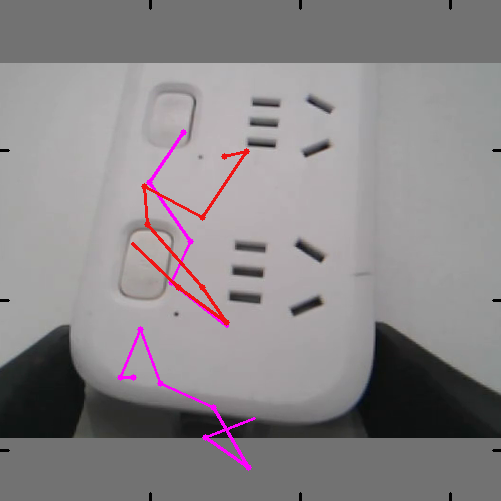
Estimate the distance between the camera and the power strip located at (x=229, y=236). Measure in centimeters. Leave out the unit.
9.8
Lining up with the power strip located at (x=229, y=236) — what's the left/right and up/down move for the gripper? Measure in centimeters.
0.1 right, then 4.1 up
